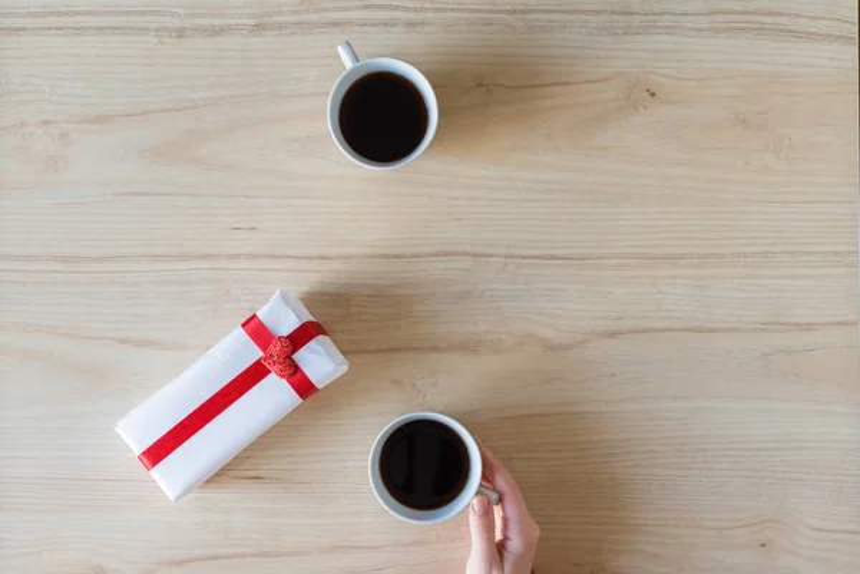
How wide must the gripper open to fit around the white coffee cup at (437, 511), in cm? Leave out the unit.

8.4

How wide must the gripper open to fit around the black coffee at (424, 465), in cm? Leave out the unit.

7.0

How wide must the gripper open to fit around the white wrapping paper, in cm? Leave out the unit.

7.4

What is the longest measurement of the white wrapping paper, in cm? Leave out the unit.

16.8

Could you tell me how long the red ribbon is in the real world, in cm? Leave out the unit.

17.2

How far away from the viewer does the white wrapping paper sit, in cm? Leave out the unit.

87.3

